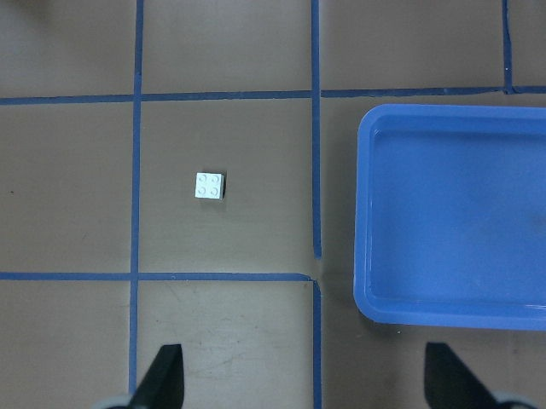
end effector to the tray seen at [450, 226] axial = 13.5 in.
TCP lateral offset to the tray = Right 8.2 in.
